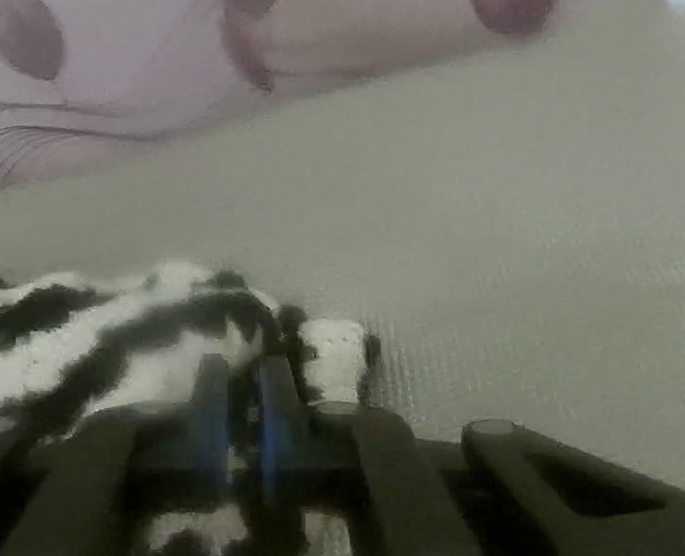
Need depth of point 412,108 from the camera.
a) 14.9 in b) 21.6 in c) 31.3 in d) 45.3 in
a)
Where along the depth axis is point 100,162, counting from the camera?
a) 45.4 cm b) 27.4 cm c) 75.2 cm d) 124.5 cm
a)
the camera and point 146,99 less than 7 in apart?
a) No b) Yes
a)
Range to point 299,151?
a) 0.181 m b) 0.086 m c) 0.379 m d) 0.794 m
c)
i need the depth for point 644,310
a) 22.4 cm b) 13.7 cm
a)
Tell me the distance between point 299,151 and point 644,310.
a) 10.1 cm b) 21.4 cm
b)
